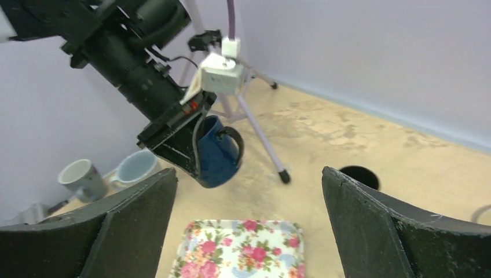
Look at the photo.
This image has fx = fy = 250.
Tell me how much farther the gripper must advance to line up with the flowered tray @ <229, 248>. Measure in cm. Return JSON. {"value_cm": 7.9}
Does the TCP fall short of the blue mug @ <220, 154> after 6.4 centimeters along its heading? Return JSON. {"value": true}
Which way is the flowered tray @ <229, 248> from the gripper, left or right? Return JSON. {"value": "left"}
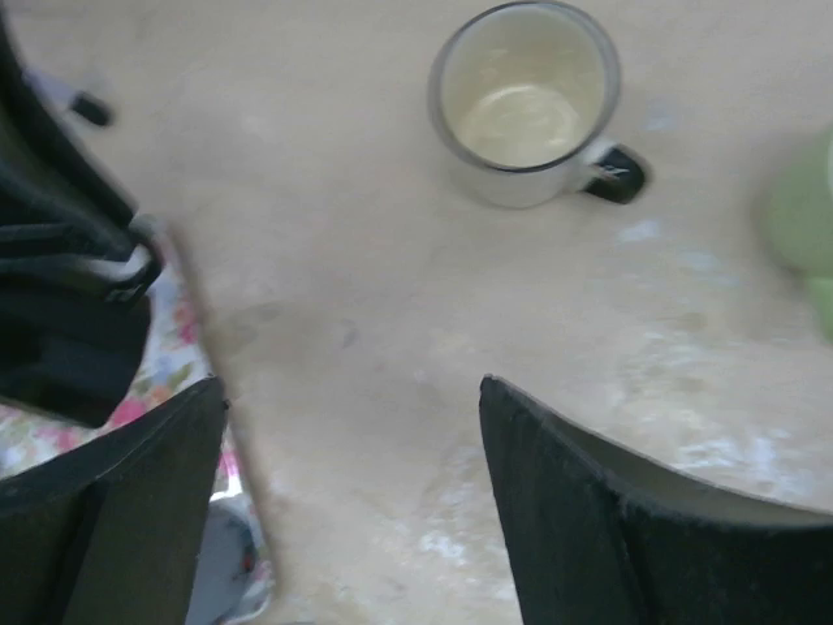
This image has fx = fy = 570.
Tell me how much farther the gripper must advance to line up with the pale green mug @ <832, 205>. Measure in cm. Return JSON. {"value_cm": 11.3}
Which way is the pale green mug @ <832, 205> from the gripper, left or right? Return JSON. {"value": "right"}
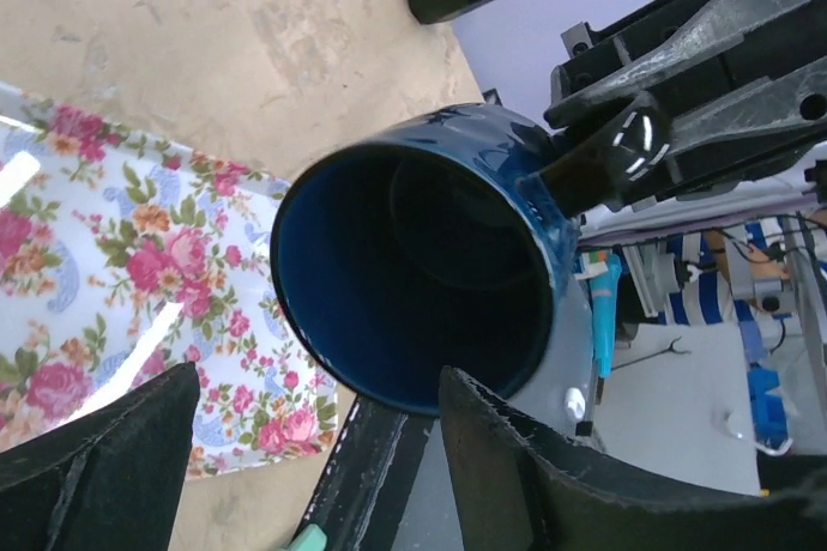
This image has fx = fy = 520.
Tell me how much farther the gripper must advance to line up with the flowered tray @ <64, 264>. Measure in cm. Return JSON. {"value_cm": 12.0}
Which way is the flowered tray @ <64, 264> from the gripper, left or right? Return JSON. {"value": "left"}
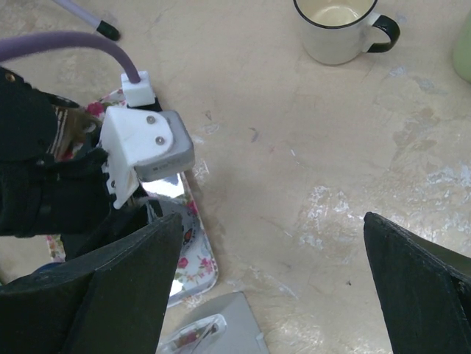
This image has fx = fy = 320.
Tell me how much farther the gripper must advance to line up with the flowered tray @ <198, 271>. Measure in cm. Return JSON. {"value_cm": 10.8}
Which way is the flowered tray @ <198, 271> from the gripper, left or right? Return JSON. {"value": "left"}
